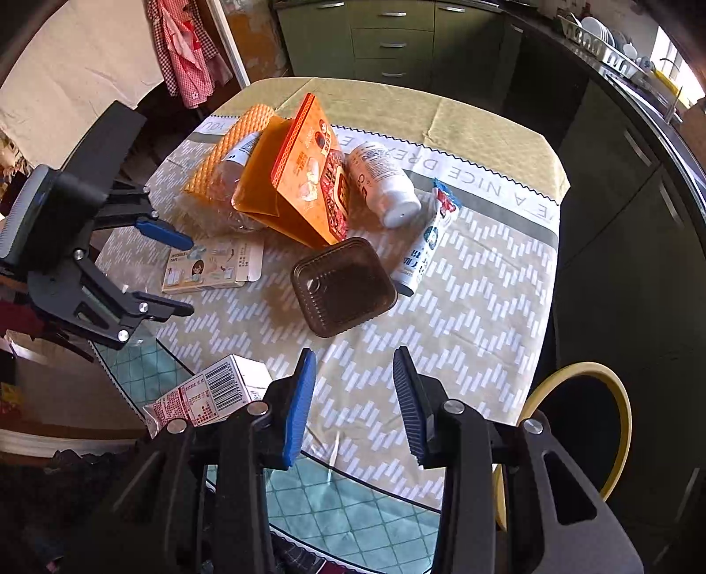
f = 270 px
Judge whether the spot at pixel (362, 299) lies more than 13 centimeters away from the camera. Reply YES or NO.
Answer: YES
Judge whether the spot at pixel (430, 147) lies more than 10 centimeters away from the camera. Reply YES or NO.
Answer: YES
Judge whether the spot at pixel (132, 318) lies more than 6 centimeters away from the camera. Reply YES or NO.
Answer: YES
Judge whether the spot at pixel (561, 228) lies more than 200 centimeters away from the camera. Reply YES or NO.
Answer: NO
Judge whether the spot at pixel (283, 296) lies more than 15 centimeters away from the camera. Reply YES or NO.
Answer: YES
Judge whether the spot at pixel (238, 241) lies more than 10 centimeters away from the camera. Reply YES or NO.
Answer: YES
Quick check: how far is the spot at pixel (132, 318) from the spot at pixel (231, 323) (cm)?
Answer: About 10.3 centimeters
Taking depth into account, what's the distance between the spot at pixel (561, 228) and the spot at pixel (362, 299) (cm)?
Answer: About 96.1 centimeters
